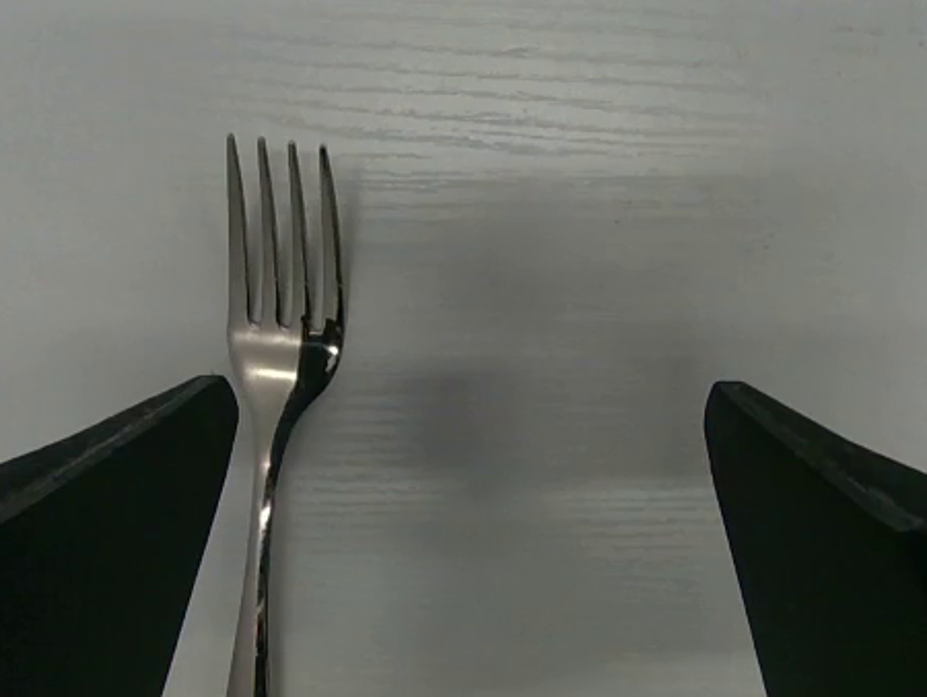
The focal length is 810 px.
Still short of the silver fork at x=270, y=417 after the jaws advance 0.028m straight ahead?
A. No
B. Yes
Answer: A
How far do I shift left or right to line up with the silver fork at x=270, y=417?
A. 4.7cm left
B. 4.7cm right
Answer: A
